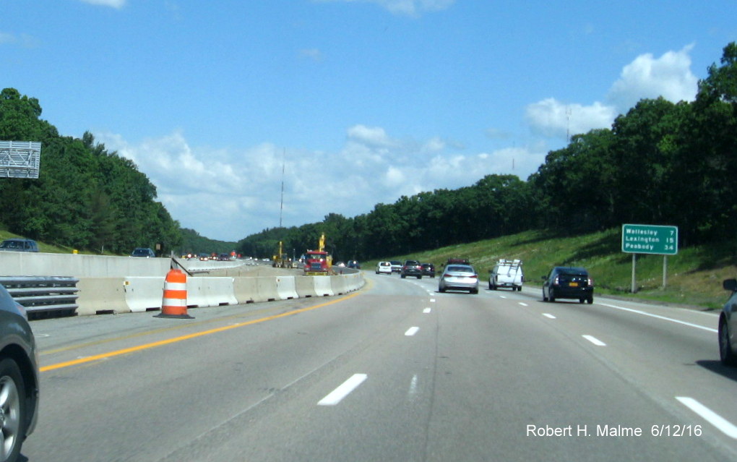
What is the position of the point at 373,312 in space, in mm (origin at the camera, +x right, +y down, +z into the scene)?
(157, 2368, 23672)

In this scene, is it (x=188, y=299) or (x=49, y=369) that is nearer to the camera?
(x=49, y=369)

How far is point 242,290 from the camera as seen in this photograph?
2641cm

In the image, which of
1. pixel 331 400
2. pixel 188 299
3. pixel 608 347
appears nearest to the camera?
pixel 331 400

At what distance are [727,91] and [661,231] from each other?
48.9 ft

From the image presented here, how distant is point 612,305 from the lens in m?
32.6

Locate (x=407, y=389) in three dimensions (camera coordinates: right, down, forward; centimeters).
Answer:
(45, 186, 959)

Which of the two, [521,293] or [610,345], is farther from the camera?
[521,293]

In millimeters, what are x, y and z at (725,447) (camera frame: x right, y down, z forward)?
(2997, 1818, 6844)

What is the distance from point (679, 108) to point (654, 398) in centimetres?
7671

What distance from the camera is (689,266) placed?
56.2 metres

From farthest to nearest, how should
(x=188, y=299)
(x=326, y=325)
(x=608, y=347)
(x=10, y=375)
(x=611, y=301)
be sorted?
(x=611, y=301)
(x=188, y=299)
(x=326, y=325)
(x=608, y=347)
(x=10, y=375)

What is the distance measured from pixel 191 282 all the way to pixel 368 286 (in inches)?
1103

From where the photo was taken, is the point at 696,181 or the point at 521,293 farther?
the point at 696,181

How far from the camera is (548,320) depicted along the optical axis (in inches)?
847

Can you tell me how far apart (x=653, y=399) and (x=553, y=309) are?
18.5 metres

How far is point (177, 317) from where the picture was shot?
1888 centimetres

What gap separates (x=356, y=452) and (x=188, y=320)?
41.4 feet

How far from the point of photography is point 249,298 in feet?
88.5

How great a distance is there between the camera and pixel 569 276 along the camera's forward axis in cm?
3425

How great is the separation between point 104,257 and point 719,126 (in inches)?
1634

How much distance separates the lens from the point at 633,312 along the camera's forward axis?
2680 cm

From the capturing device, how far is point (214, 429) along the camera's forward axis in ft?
23.7
